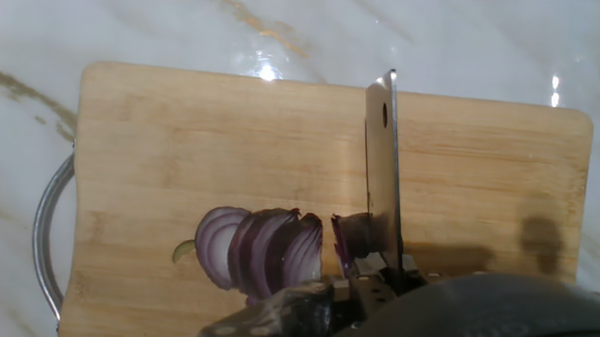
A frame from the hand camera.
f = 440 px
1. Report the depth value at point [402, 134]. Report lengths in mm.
287
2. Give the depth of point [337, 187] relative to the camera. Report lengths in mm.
288
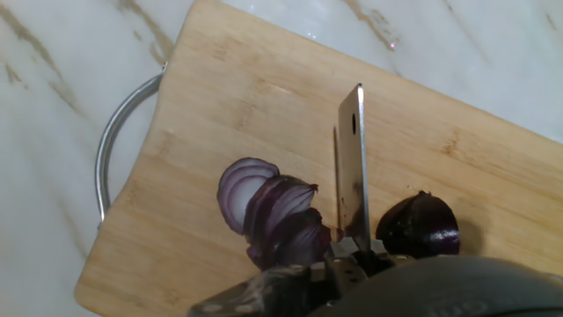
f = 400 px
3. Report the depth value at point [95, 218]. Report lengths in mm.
296
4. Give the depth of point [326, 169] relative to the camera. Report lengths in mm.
280
